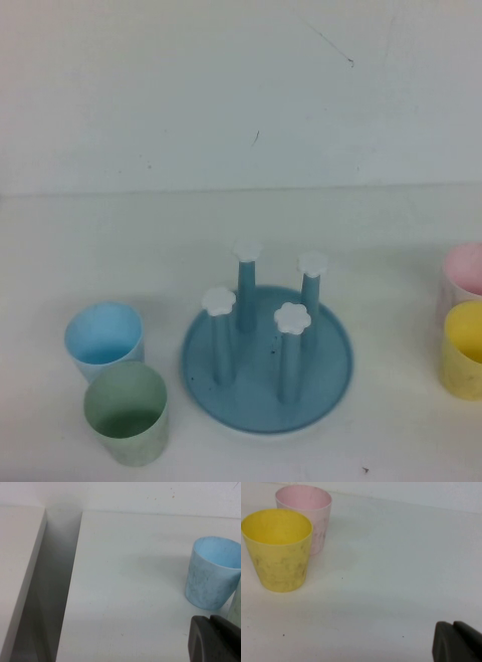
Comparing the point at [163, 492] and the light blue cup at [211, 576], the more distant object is the point at [163, 492].
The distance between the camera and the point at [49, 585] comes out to 74 centimetres.
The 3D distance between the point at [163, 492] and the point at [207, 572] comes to 33 centimetres.
